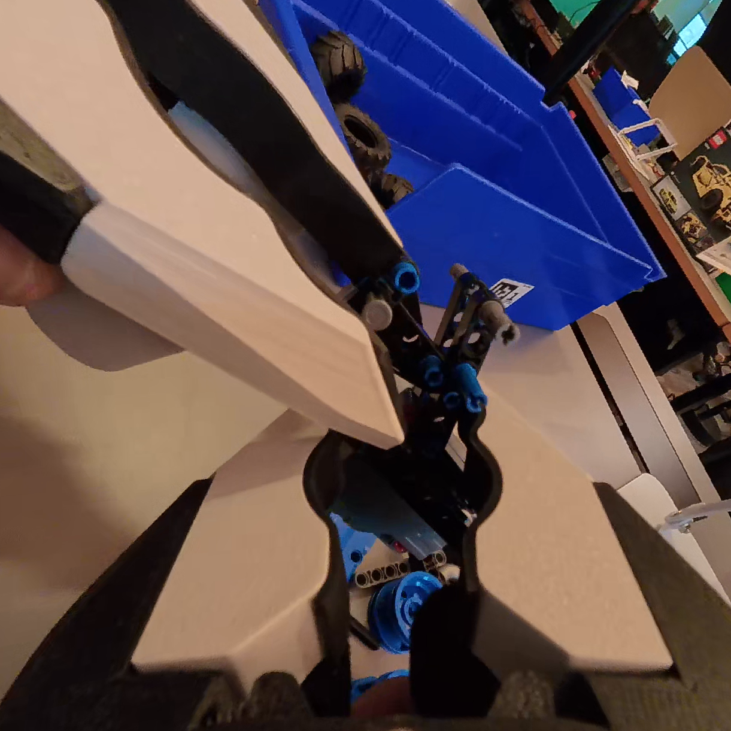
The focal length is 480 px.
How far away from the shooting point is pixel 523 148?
511 millimetres

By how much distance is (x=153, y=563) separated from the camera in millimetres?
75

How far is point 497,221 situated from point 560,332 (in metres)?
0.24

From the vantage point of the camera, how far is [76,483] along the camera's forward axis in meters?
0.16

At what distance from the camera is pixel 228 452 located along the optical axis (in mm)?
201

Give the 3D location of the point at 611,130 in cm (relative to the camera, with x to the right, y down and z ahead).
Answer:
(91.2, -84.5, 182.0)

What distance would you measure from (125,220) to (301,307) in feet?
0.09

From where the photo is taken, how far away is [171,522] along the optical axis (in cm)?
8.2

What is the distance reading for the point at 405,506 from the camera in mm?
119

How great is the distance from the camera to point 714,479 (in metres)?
1.20

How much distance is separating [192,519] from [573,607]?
0.207ft

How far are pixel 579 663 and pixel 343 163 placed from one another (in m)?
0.11

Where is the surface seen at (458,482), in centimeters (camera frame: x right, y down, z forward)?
(2.4, 3.0, 11.7)

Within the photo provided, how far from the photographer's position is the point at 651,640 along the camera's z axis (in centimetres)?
5.8

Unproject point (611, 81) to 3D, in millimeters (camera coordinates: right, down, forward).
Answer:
(997, -1115, 2012)

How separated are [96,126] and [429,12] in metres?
0.39

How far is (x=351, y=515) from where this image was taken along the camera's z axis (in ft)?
0.42
